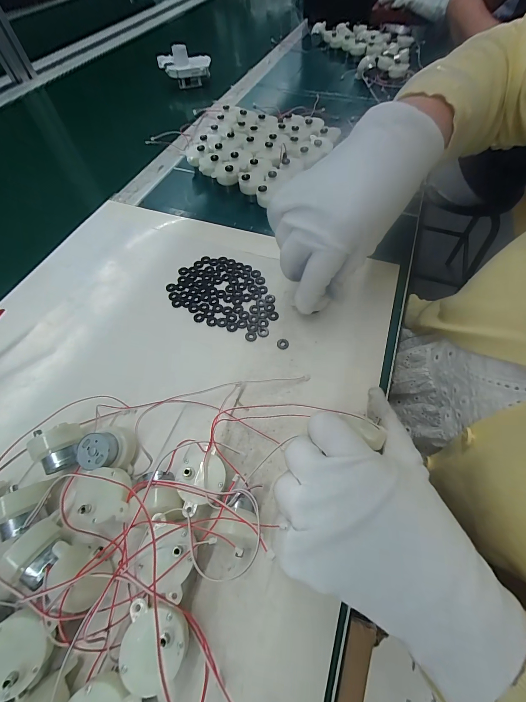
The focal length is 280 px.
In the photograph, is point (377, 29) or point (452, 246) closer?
point (377, 29)

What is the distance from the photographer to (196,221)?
1.146 feet

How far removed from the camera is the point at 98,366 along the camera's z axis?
0.25m

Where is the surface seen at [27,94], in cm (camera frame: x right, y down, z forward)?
(-49.2, -53.4, 58.6)

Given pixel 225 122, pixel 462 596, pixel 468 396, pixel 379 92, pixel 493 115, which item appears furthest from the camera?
pixel 379 92

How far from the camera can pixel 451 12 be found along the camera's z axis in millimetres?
610

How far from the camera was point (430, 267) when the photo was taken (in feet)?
4.01

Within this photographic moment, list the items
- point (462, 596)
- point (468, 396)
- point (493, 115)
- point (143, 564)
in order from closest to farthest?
point (462, 596) → point (143, 564) → point (468, 396) → point (493, 115)

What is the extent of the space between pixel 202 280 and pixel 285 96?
46.8 centimetres

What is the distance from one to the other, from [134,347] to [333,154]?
228mm

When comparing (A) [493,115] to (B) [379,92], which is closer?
(A) [493,115]

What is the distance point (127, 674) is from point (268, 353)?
210mm

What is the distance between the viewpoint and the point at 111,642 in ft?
0.51

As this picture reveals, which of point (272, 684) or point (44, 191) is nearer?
point (272, 684)

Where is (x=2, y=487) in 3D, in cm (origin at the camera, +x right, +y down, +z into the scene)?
(-18.6, 9.7, 20.0)

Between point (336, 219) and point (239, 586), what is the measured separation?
0.24 meters

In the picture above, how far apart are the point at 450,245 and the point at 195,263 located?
4.113 feet

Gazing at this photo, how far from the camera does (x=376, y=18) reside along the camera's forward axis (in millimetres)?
645

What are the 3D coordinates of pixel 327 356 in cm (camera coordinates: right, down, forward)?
(5.8, 0.5, 25.2)

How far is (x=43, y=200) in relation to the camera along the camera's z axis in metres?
0.71

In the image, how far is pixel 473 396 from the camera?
8.40 inches

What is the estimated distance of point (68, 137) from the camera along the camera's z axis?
0.68m

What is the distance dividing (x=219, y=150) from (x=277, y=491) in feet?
1.38
